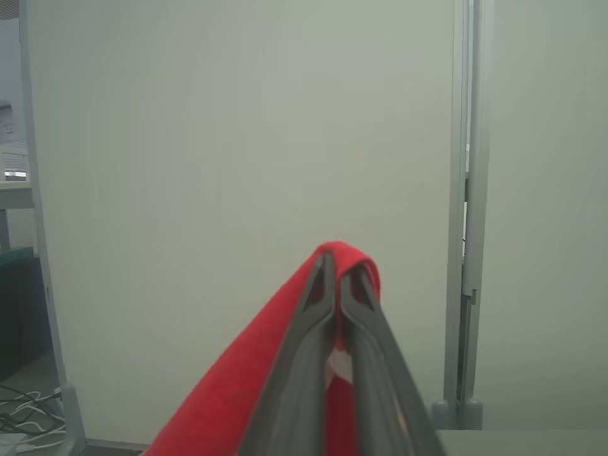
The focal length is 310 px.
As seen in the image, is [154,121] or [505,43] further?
[154,121]

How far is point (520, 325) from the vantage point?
619mm

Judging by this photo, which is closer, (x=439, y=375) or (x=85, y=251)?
(x=439, y=375)

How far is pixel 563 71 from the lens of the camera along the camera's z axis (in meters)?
0.555

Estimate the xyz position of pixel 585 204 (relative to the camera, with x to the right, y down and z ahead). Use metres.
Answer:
(0.580, -0.050, 0.566)

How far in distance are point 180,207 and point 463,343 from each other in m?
0.719

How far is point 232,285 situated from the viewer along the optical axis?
745 mm

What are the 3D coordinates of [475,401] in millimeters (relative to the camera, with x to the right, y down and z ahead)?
(397, 406, 656)

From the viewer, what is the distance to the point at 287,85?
0.672 meters

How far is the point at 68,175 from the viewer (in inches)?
31.60

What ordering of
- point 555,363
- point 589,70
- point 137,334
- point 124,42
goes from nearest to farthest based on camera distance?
point 589,70 → point 555,363 → point 124,42 → point 137,334

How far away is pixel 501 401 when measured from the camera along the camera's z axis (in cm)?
64.4

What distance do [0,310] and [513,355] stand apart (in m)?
1.795

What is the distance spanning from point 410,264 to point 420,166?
211 mm

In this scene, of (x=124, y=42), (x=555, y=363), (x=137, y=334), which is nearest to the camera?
(x=555, y=363)

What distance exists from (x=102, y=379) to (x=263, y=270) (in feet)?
1.796

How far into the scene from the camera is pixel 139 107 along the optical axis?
747mm

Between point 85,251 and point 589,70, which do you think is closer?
point 589,70

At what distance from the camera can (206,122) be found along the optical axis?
0.717 meters

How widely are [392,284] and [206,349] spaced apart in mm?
480

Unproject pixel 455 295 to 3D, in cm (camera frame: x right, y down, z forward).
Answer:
(33.1, 14.8, 64.2)

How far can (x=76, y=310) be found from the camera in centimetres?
84.2

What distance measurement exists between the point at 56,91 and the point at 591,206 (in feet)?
4.011
